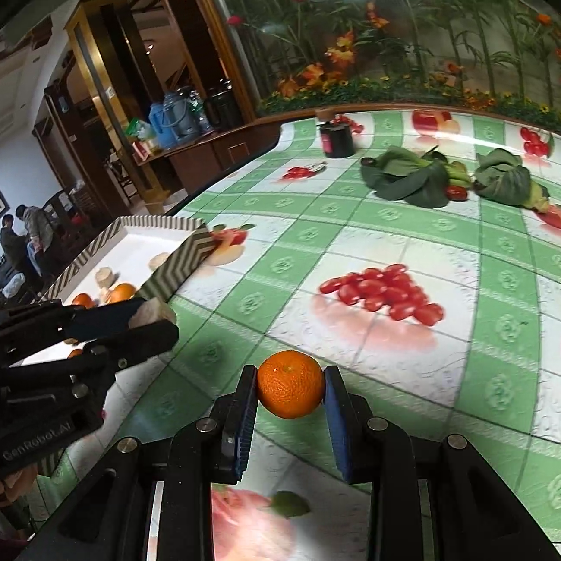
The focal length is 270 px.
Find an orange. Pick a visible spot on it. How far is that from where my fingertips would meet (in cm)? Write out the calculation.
Where the fingertips would meet: pixel (287, 380), depth ~ 12.9 cm
Orange: pixel (289, 378), depth ~ 10.8 cm
Ahead = object depth - fingertip depth = 10.8 - 12.9 = -2.1 cm
Right of the fingertips ~ 0.0 cm
Down from the fingertips ~ -0.7 cm
Distance = sqrt(ahead**2 + right**2 + down**2) = sqrt((-2.1)**2 + 0.0**2 + (-0.7)**2) = 2.2 cm
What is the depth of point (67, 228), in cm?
207.2
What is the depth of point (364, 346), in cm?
16.5
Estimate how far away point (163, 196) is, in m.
1.874
